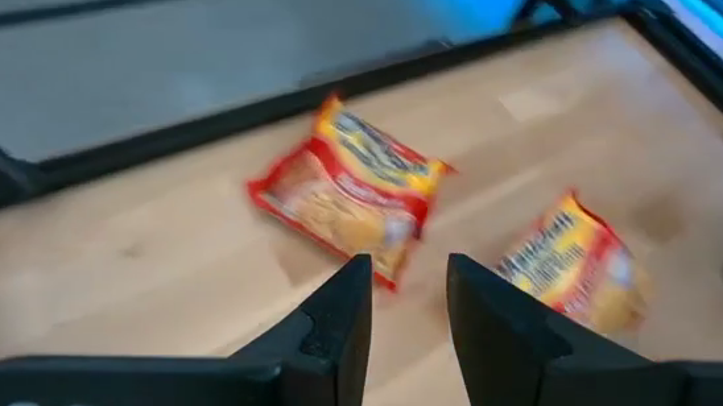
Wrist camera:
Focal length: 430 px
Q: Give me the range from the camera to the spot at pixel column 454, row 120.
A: 45.4 cm
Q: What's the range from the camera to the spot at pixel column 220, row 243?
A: 33.1 cm
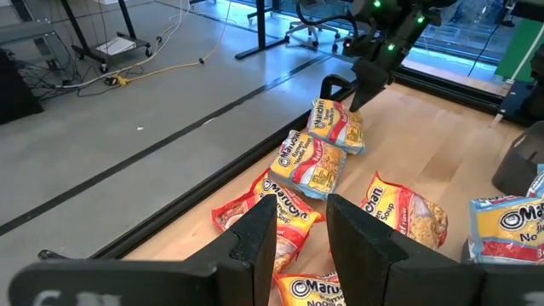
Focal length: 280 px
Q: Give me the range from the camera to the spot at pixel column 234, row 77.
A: 263.4 cm
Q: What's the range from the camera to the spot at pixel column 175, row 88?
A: 247.7 cm
